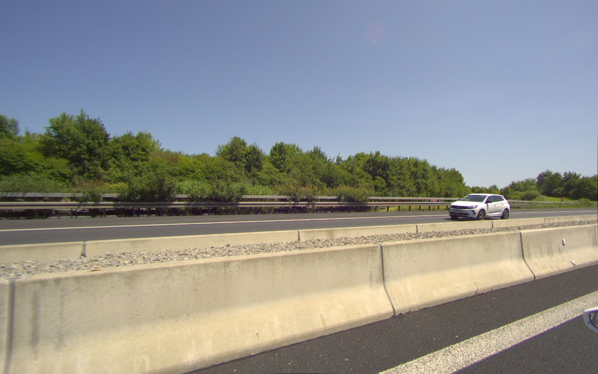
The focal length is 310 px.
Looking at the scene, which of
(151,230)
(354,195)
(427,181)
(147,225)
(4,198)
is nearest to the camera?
(151,230)

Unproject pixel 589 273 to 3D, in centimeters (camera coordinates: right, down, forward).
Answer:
(543, 153, 579)

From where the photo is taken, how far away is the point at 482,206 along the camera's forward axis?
60.8 feet

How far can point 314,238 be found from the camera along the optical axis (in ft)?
19.5

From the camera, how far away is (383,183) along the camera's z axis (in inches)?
2645

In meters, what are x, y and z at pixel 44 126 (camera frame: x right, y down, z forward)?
(-29.42, -6.88, 35.13)

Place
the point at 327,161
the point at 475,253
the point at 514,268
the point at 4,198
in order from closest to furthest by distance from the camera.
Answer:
the point at 475,253
the point at 514,268
the point at 4,198
the point at 327,161

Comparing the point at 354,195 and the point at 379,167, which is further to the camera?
the point at 379,167

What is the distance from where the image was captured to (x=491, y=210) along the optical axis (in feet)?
61.3

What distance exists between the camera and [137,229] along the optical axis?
417 inches

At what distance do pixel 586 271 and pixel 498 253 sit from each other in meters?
2.23

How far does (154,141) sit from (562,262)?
180 feet

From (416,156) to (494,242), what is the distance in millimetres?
79151

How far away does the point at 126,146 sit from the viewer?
39147 mm

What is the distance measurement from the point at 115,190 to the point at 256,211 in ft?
25.1

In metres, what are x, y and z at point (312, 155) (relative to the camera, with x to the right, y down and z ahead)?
(2.23, -6.30, 60.34)

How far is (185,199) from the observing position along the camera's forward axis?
1740cm

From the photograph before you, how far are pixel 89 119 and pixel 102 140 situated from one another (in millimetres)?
2658

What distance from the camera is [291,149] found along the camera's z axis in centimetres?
6381

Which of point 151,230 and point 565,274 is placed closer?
point 565,274

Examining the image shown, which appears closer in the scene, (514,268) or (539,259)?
(514,268)

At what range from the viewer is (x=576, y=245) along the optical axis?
22.4 feet

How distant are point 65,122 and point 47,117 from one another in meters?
2.16
